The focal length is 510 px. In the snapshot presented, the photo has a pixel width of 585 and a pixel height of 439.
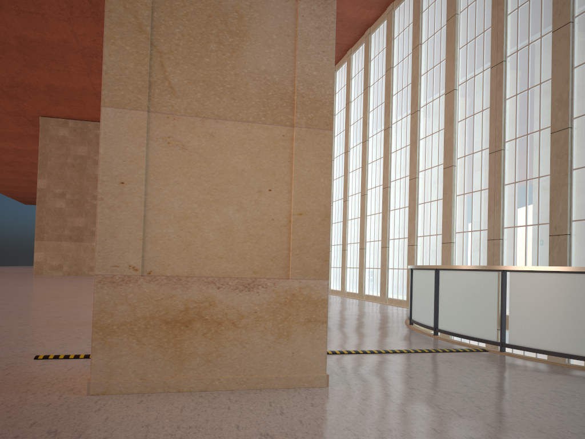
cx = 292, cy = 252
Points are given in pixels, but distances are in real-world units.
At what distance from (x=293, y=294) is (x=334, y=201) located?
32.2 meters

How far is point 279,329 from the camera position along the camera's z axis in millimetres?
6748

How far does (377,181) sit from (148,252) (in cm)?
2620

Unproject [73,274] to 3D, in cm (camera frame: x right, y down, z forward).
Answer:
(-2430, 237, 5607)

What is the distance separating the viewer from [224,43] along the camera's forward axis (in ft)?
21.9

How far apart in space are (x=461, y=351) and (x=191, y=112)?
7118 mm

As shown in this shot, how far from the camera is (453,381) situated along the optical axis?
294 inches

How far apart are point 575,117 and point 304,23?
1324cm

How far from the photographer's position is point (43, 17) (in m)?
32.8

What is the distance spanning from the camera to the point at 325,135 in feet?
22.9

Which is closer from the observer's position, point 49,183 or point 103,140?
point 103,140

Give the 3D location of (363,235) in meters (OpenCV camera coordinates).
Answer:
(4.59, -1.12, 32.60)

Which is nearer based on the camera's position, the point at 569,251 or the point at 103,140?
the point at 103,140

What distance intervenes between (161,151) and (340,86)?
34.3m

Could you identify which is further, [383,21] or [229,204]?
[383,21]

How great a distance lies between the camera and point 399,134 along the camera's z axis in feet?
93.6

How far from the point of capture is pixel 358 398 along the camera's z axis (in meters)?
6.30

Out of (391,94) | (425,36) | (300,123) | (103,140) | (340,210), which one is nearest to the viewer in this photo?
(103,140)

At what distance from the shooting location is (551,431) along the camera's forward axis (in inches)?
205

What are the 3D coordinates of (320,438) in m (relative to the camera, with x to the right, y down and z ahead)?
(0.27, 1.76, 4.80)

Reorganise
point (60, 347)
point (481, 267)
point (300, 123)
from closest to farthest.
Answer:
1. point (300, 123)
2. point (60, 347)
3. point (481, 267)

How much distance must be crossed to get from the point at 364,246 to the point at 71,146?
39423 millimetres

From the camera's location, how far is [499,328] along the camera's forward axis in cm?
1953
